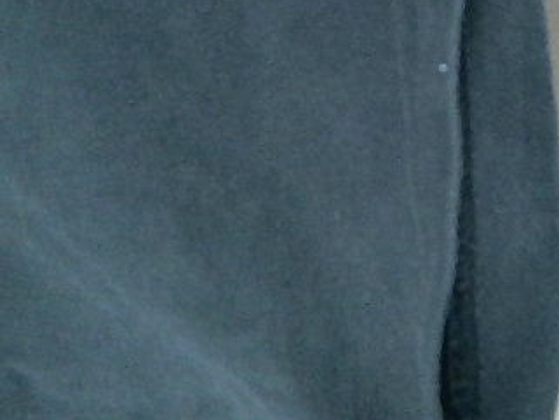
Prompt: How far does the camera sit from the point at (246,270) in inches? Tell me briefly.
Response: Close to 7.3in.

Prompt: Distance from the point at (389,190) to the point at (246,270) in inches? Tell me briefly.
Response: Roughly 1.7in.

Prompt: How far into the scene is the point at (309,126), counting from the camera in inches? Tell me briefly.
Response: Looks like 6.7in.

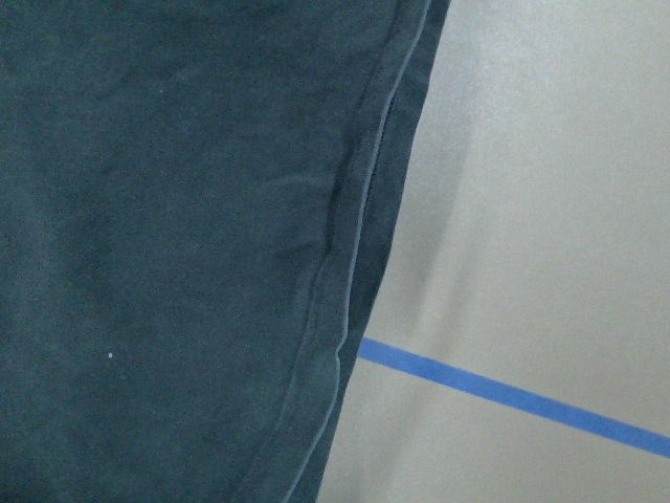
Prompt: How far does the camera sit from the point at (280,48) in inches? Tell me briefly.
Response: Close to 8.7in.

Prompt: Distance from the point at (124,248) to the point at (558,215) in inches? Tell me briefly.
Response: Roughly 8.2in.

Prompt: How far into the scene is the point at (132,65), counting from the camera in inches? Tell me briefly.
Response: Looks like 8.4in.

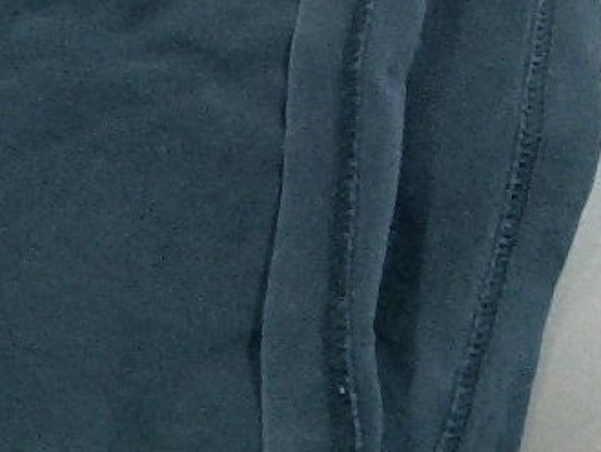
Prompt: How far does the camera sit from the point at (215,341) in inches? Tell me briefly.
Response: Close to 7.8in.

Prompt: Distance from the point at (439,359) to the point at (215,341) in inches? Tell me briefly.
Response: Roughly 2.1in.

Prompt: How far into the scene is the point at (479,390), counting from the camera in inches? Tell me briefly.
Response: Looks like 8.0in.

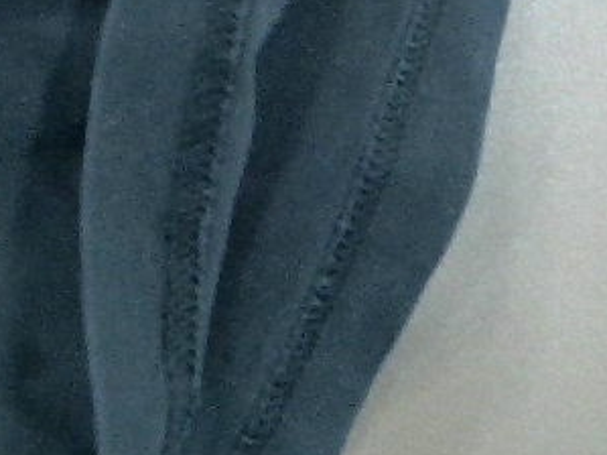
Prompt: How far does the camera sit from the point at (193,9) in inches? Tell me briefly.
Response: Close to 6.5in.

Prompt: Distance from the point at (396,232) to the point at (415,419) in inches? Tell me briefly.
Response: Roughly 1.5in.

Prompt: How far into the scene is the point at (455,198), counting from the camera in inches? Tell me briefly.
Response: Looks like 6.9in.

